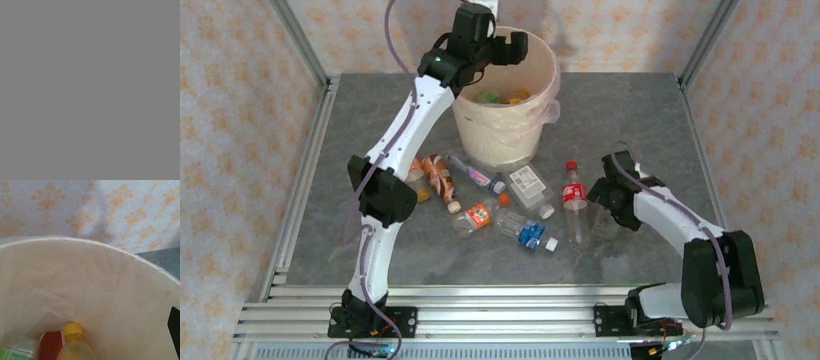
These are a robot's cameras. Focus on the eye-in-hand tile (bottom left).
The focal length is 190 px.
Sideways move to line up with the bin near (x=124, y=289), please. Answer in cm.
5.0 cm right
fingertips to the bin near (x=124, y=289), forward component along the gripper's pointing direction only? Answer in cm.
approximately 8.9 cm
